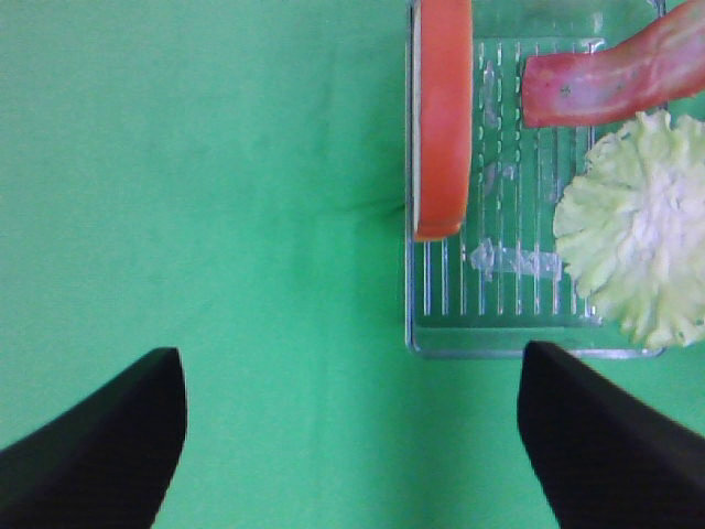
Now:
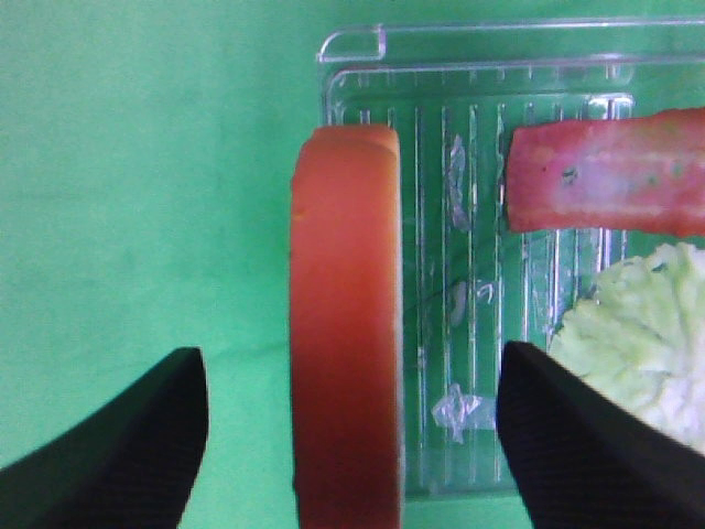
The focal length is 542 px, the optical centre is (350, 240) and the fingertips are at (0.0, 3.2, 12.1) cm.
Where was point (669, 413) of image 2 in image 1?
[638, 237]
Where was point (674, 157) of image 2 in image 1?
[632, 66]
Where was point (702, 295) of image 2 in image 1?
[653, 144]
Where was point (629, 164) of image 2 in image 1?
[604, 80]
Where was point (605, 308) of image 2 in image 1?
[592, 178]
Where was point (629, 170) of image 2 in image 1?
[604, 83]
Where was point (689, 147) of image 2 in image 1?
[639, 55]
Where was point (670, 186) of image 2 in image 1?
[630, 86]
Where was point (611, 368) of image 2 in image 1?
[599, 221]
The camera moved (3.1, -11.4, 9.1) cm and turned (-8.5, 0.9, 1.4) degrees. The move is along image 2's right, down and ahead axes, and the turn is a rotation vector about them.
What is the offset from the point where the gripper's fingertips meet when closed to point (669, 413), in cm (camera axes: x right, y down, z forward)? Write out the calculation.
In image 1: (638, 237)
Lens distortion: small
Corrected for the turn = (638, 237) rotated by (8.5, -0.9, -1.4) degrees = (630, 149)
Shift in y = 149 − 413 = -264 px
Pixels from centre = 149 − 240 = -91 px
Depth = (focal length × move down − pixels from centre × move ahead) ÷ shift = (542 × (-11.4) − (-91) × 9.1) ÷ (-264) = (-6178.8 − (-828.1)) ÷ (-264) = -5350.7 ÷ (-264) = 20.3 cm
Right of the camera ≈ 11.8 cm
Down from the camera ≈ 6.4 cm
From the fingertips = (right, down, depth) − fingertips = (11.8, 6.4, 20.3) − (0.0, 3.2, 12.1) = (11.8, 3.2, 8.2) cm
Between the fingers? no
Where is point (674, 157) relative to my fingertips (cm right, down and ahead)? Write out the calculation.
In image 1: (632, 66)
Lens distortion: small
Corrected for the turn = (632, 66) rotated by (8.5, -0.9, -1.4) degrees = (633, -33)
Shift in y = -33 − 157 = -190 px
Pixels from centre = -33 − 240 = -273 px
Depth = (focal length × move down − pixels from centre × move ahead) ÷ shift = (542 × (-11.4) − (-273) × 9.1) ÷ (-190) = (-6178.8 − (-2484.3)) ÷ (-190) = -3694.5 ÷ (-190) = 19.4 cm
Right of the camera ≈ 11.4 cm
Down from the camera ≈ -3.0 cm
From the fingertips = (right, down, depth) − fingertips = (11.4, -3.0, 19.4) − (0.0, 3.2, 12.1) = (11.4, -6.2, 7.3) cm
Between the fingers? no
